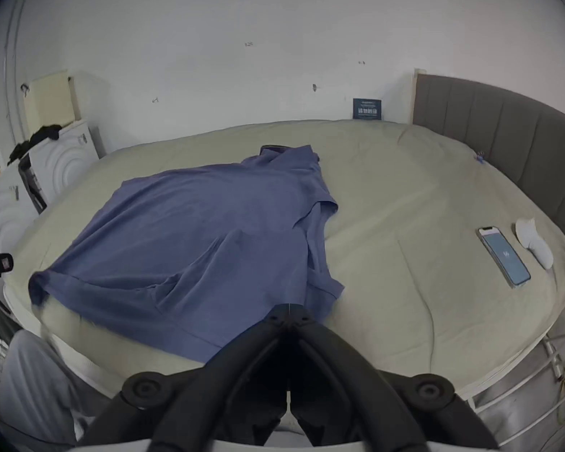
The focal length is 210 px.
> How far is the spot at (376, 62) from me, looking through this camera?
81.3 cm
> The spot at (361, 102) nearer to the lens than the spot at (370, 245)? Answer yes or no.
no
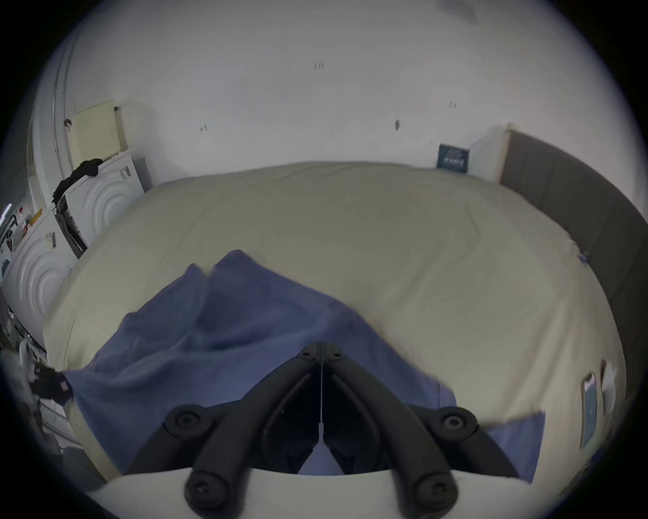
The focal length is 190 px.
> How far is the spot at (327, 133) from me, looking through this camera?
73.1 cm
> The spot at (458, 337) nearer to the lens than the spot at (388, 112)? Answer yes or no.
yes
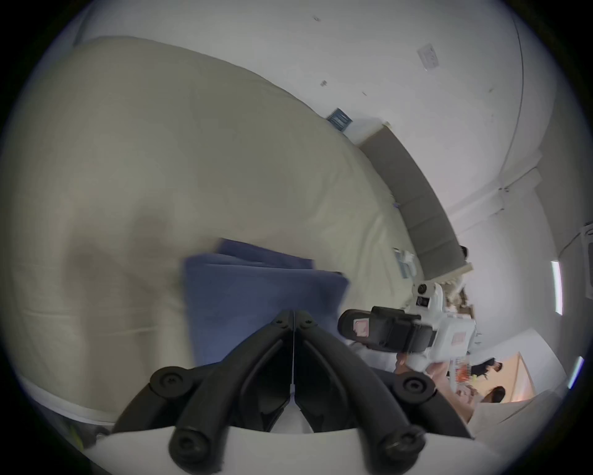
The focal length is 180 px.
> How far is the spot at (347, 204) from me, looking through this camera?
52.8 cm
> The spot at (362, 160) nearer to the lens than the spot at (309, 119)? Answer yes or no.
no
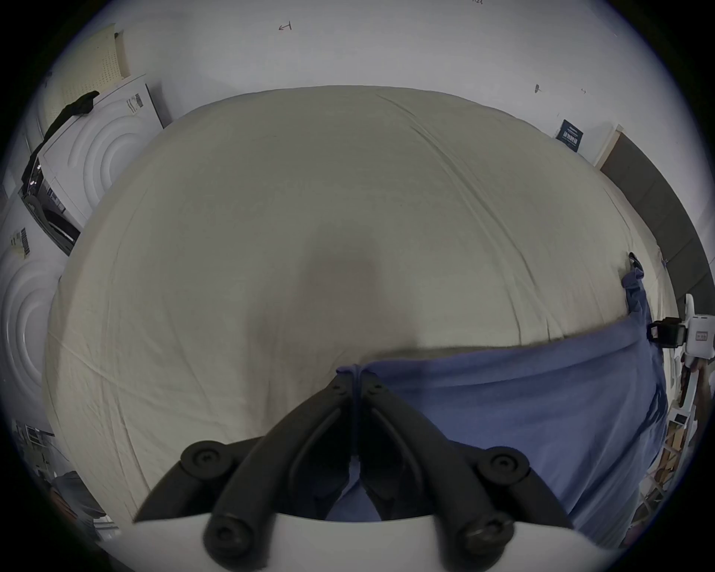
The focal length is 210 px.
> How far is the spot at (281, 302) from me, looking through this camera?
13.2 cm
